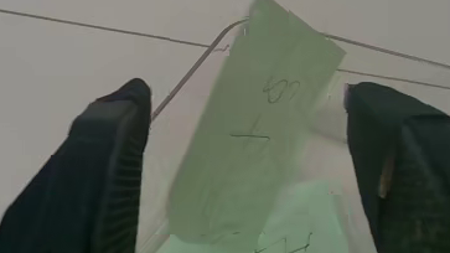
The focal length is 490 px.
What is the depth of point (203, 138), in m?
0.158
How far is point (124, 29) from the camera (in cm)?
29.5
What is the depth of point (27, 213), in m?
0.065
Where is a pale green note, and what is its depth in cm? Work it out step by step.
Pixel: (259, 118)
Opposite edges: (200, 242), (301, 20)
Apparent size = √((301 - 200)² + (242 - 20)²) = 244 px
Physical size ≈ 8.4 cm
Distance = focal length · physical size / apparent size = 490 · 8.4 / 244 = 16.9 cm
